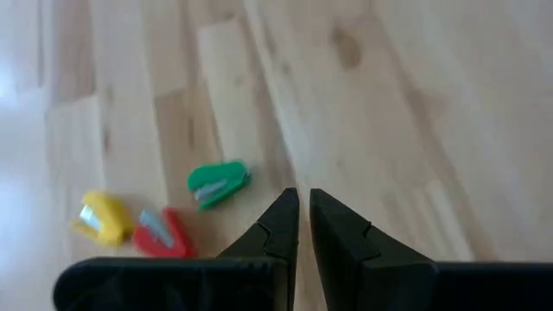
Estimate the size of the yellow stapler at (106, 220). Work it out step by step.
Real size ≈ 3.6 cm
Opposite edges: (83, 208), (131, 233)
Size in pixels = √((131 - 83)² + (233 - 208)²) = 54 px
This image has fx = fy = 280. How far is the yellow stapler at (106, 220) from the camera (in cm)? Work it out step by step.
Distance from the camera = focal length · real size / size in pixels = 280 · 3.6 / 54 = 18.7 cm
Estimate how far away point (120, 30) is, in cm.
23.4
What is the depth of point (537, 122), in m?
0.182
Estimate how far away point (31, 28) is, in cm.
24.3
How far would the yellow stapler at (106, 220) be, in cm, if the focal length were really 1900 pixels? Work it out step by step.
Distance from the camera = focal length · real size / size in pixels = 1900 · 3.6 / 54 = 126.7 cm
